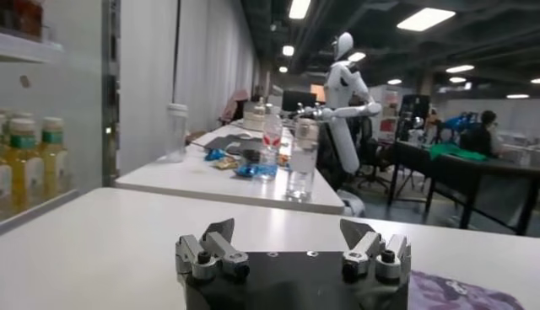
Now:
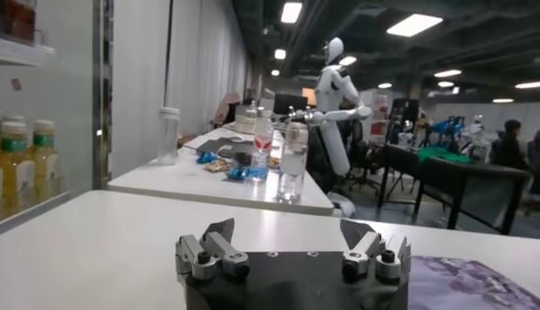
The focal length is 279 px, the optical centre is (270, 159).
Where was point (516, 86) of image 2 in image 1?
[531, 81]
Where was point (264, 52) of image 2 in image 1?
[272, 49]
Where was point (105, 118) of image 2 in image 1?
[112, 115]
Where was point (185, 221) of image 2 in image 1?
[192, 220]
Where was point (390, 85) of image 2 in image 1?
[400, 81]
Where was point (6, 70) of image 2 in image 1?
[14, 67]
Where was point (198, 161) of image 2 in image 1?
[206, 158]
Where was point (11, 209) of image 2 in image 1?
[20, 206]
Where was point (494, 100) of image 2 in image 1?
[507, 96]
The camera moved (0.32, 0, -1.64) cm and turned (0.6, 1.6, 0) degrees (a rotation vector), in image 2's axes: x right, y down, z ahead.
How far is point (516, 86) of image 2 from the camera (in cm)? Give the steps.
In image 1: (531, 81)
Lens distortion: small
With the camera's turn undone = (531, 81) rotated by (-0.6, -1.6, 0) degrees = (516, 86)
Shift in x = 516 - 516 = 0 px, too small to triangulate
Depth by eye ~ 567.2 cm
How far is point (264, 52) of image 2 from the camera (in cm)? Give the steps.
In image 1: (272, 49)
Lens distortion: small
With the camera's turn undone = (272, 49) rotated by (-0.6, -1.6, 0) degrees = (264, 52)
Shift in x = 264 - 264 = 0 px, too small to triangulate
Depth by eye ~ 657.3 cm
